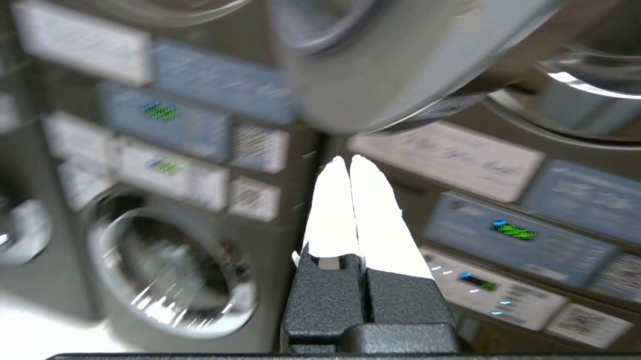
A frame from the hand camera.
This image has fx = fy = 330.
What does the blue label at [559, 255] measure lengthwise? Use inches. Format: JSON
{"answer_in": 11.2}
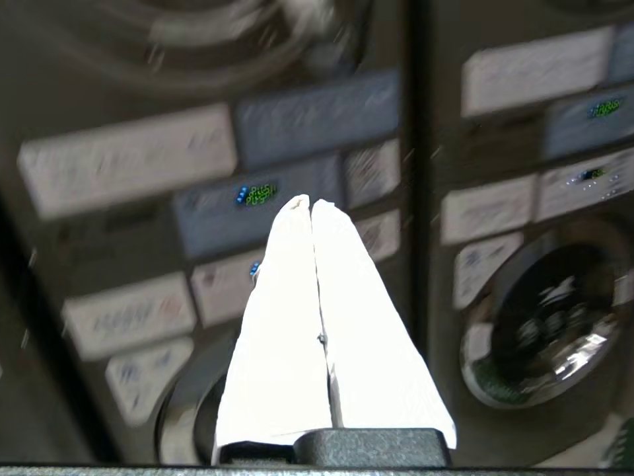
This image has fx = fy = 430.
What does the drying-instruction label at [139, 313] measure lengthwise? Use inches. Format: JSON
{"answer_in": 7.7}
